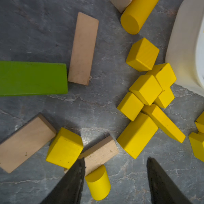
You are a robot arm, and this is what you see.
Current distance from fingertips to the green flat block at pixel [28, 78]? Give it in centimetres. 10.7 centimetres
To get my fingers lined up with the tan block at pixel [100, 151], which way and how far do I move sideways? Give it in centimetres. left: 1.8 centimetres
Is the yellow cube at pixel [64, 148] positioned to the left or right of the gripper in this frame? left
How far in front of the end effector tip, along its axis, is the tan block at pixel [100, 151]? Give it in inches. 2.0 inches
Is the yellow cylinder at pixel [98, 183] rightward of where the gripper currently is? nope
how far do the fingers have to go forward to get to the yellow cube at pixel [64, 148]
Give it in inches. 1.2 inches
